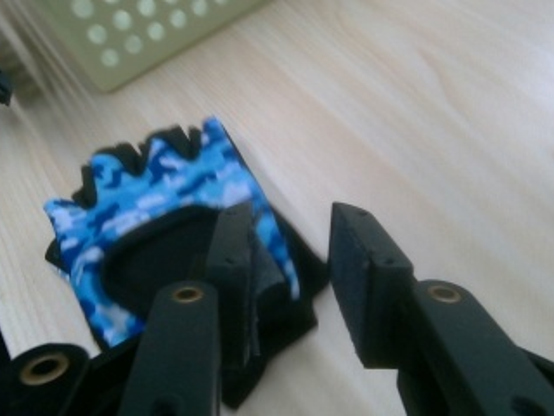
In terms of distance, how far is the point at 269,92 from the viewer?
0.214 m

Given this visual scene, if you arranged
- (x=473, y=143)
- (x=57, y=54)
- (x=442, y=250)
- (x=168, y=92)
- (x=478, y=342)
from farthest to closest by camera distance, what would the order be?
(x=57, y=54), (x=168, y=92), (x=473, y=143), (x=442, y=250), (x=478, y=342)

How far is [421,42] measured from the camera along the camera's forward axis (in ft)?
0.739

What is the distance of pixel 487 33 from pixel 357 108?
0.096 m

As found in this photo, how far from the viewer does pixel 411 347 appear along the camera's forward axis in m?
0.069

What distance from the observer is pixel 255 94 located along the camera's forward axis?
0.700 feet

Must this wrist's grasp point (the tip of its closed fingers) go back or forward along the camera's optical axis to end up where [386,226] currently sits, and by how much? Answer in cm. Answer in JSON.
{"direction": "forward", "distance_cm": 6.2}

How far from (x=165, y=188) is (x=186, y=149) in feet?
0.069

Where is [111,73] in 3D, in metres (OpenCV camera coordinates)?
(-0.094, -0.076, 0.208)

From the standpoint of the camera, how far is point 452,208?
0.177 metres

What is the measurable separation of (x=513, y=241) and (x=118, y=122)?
20.8 centimetres

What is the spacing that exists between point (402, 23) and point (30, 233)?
24.2 centimetres

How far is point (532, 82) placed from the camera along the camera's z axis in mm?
208

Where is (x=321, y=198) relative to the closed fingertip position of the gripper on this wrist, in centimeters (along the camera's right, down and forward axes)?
(1.8, -1.1, 7.0)

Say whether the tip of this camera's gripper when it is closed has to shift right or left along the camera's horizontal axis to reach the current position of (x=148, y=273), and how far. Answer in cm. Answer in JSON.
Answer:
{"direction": "left", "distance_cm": 5.3}

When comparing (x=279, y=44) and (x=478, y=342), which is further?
(x=279, y=44)

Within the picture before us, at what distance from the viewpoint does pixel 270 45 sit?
23.0 centimetres

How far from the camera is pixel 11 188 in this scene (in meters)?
0.194

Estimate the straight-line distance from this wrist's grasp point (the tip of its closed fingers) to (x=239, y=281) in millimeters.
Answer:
43

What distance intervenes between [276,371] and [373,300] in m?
0.092

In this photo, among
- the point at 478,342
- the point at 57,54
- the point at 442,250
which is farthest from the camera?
the point at 57,54

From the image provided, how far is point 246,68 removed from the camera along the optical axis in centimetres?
22.3

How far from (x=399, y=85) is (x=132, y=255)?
0.165m

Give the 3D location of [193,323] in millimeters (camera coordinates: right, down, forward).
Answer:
(-14, 19, 61)

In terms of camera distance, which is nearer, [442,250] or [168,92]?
[442,250]

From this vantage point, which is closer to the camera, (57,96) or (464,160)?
(464,160)

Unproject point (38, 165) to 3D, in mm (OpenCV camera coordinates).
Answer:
(-131, -23, 199)
